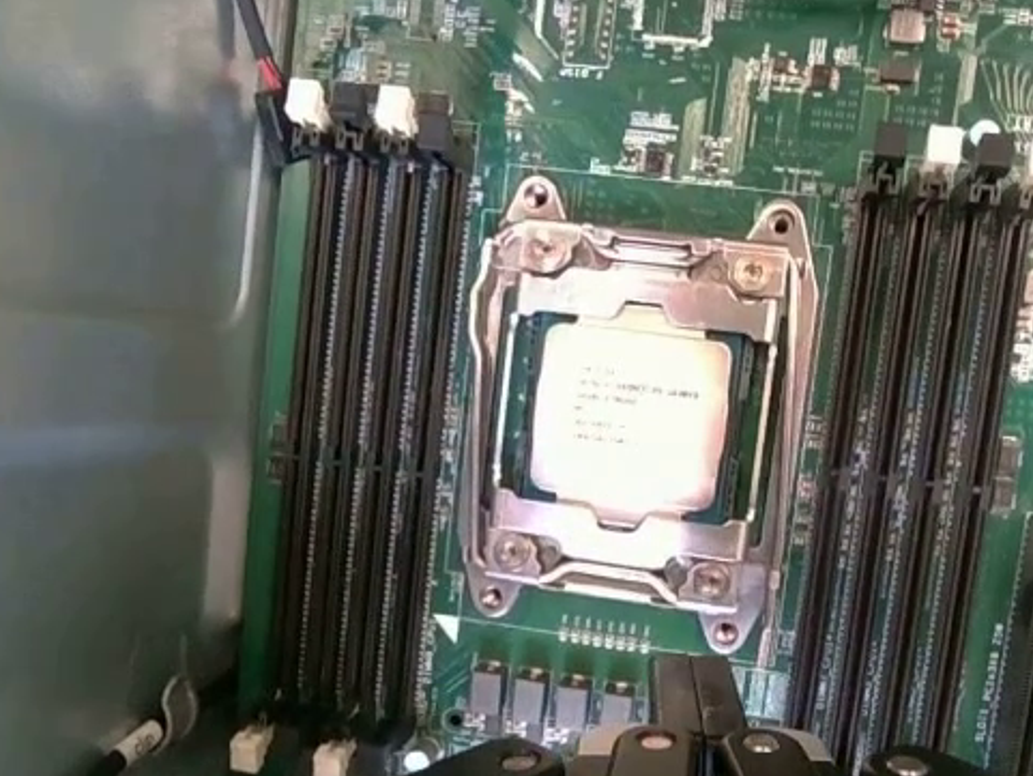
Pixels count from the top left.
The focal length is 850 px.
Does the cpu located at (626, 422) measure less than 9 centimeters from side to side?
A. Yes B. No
A.
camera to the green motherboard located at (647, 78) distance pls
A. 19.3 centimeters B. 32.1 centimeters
A.
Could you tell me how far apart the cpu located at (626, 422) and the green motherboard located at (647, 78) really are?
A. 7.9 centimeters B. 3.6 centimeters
A.
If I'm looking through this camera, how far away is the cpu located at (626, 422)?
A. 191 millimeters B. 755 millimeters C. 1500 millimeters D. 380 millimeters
A.
